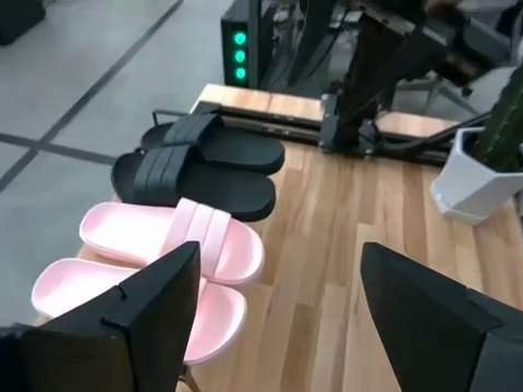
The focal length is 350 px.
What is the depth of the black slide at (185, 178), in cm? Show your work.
Actual span ≈ 25.7 cm
Endpoints: (113, 167), (275, 192)
Apparent span = sqrt((275 - 113)^2 + (192 - 167)^2) = 164 px
Depth = focal length * actual span / apparent span = 350 * 25.7 / 164 = 54.8 cm
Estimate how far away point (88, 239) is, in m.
0.457
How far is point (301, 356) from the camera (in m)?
0.541
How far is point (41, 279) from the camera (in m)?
0.418
